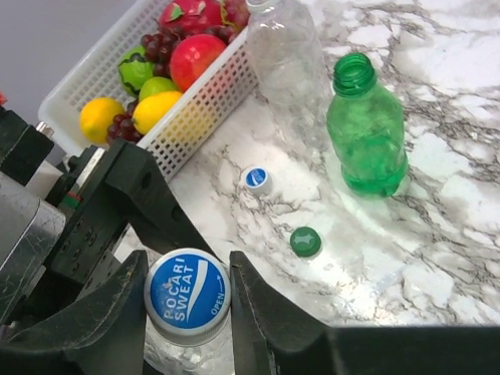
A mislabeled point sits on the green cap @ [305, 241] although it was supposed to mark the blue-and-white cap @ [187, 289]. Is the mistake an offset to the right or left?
Right
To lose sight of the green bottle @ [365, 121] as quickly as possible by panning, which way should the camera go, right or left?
Left
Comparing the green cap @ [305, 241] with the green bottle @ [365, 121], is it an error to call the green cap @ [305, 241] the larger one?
Yes
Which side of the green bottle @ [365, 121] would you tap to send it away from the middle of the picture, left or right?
Left
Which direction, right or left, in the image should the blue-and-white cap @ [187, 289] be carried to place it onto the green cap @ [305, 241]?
Right
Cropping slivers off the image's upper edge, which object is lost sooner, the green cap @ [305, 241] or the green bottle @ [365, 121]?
The green bottle
